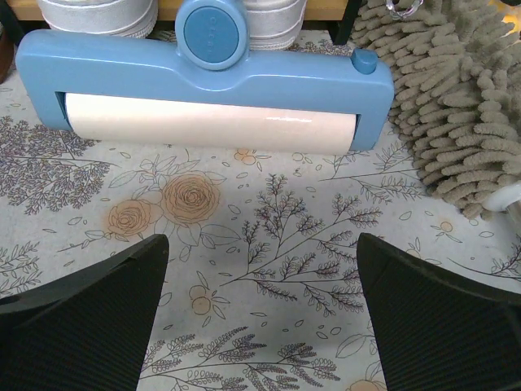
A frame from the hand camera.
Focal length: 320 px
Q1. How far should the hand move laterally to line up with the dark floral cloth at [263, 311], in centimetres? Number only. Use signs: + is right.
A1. 0.1

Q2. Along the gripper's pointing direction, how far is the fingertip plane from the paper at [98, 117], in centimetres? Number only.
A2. 8.5

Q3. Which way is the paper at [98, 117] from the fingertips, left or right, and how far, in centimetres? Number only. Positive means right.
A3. -10.2

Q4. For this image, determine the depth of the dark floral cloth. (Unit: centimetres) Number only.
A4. 18.0

